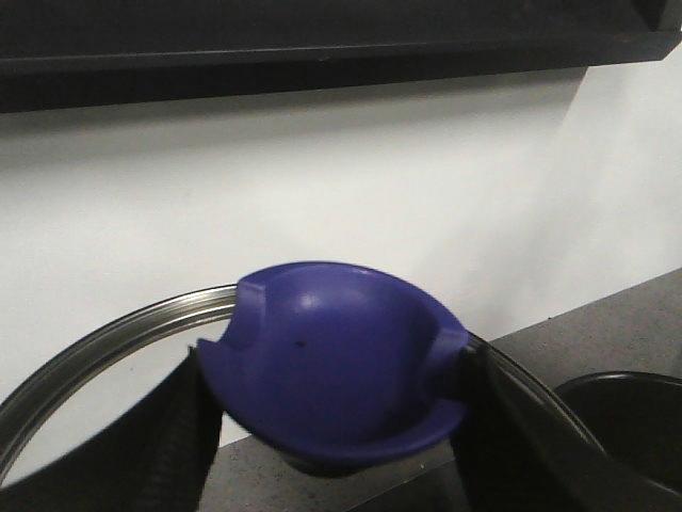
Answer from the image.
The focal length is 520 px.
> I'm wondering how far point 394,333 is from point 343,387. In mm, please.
19 millimeters
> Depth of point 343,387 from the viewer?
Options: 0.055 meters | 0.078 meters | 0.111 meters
0.111 meters
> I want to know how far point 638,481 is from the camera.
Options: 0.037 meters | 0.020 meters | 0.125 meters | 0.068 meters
0.068 meters
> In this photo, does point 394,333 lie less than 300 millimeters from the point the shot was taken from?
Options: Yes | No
Yes
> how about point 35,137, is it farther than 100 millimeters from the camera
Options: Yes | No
Yes
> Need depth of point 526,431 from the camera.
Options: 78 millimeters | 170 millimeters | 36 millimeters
78 millimeters
